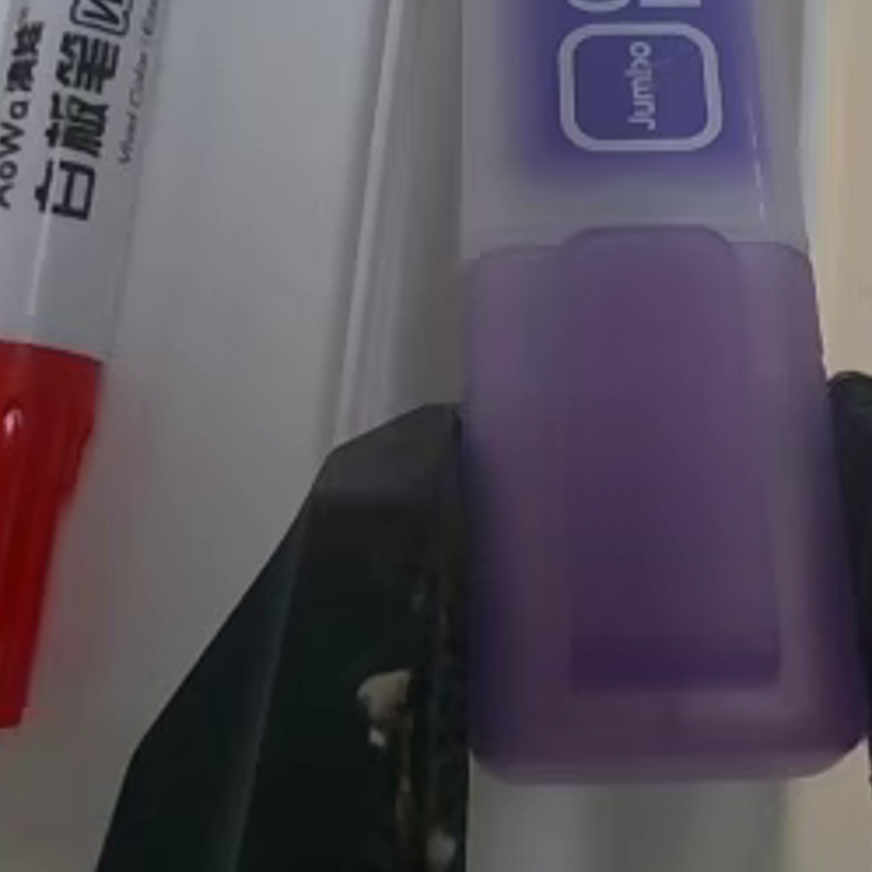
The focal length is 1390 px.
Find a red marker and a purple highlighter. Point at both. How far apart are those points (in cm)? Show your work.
Red marker: pixel (33, 330), depth ≈ 11.8 cm
Purple highlighter: pixel (663, 621), depth ≈ 8.5 cm
Offset across the image ≈ 5.4 cm
Depth offset = 11.8 − 8.5 = 3.3 cm
Distance = √(offset across the image² + depth offset²) = √(5.4² + 3.3²) = 6.3 cm
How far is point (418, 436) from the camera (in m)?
0.091
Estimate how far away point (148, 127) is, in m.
0.131
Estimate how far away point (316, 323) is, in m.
0.131
